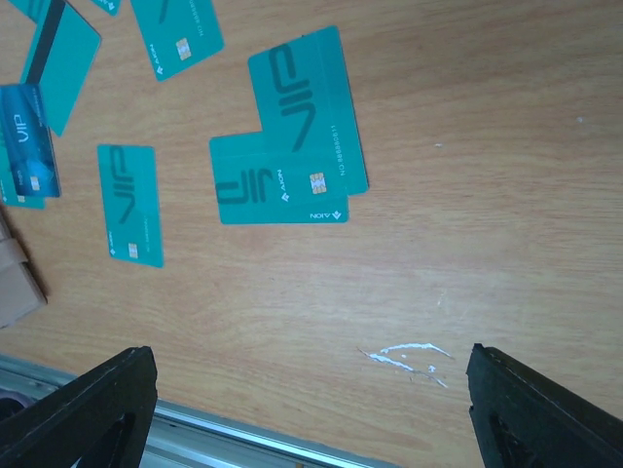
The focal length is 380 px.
> If you extend the line from the large teal card marked VIP at (128, 175) through the blue VIP card at (26, 138) beyond the blue VIP card at (26, 138), does it keep heading left or right horizontally?
left
> After a left-right flip of the picture, where would the large teal card marked VIP at (128, 175) sit relative to the blue VIP card at (26, 138): left or right?
left
> If I poke the tan card holder at (22, 297) on its right side, will it slide toward the centre of the photo?
no
